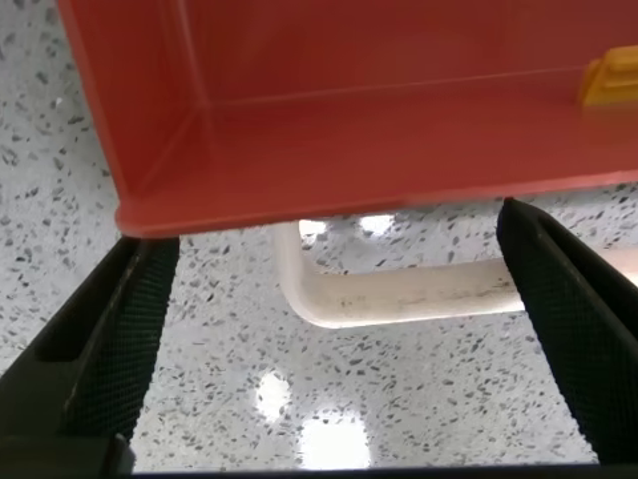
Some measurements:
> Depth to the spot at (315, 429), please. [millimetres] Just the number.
197
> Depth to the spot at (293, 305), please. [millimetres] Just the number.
152
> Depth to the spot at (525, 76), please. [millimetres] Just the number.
125
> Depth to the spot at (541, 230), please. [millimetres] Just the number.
99
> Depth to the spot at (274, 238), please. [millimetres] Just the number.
145
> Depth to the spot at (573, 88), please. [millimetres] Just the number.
117
